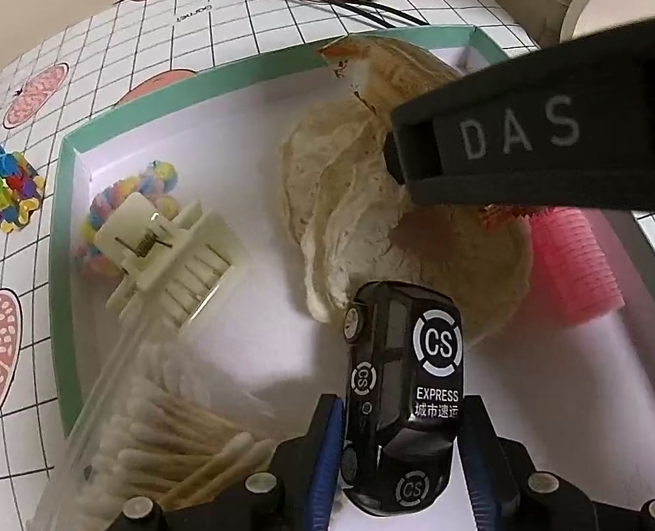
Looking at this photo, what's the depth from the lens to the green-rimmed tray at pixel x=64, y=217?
0.16 meters
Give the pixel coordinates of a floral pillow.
not found
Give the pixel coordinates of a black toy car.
x=404, y=377
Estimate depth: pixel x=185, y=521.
0.07 meters
